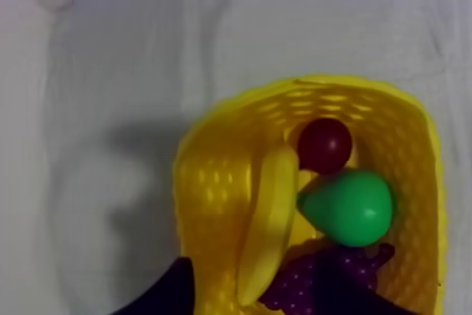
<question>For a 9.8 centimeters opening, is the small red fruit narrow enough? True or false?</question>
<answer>True</answer>
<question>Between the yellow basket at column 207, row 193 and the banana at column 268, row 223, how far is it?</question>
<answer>5.6 centimeters</answer>
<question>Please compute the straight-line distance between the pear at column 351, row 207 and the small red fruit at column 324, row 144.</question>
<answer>6.0 centimeters</answer>
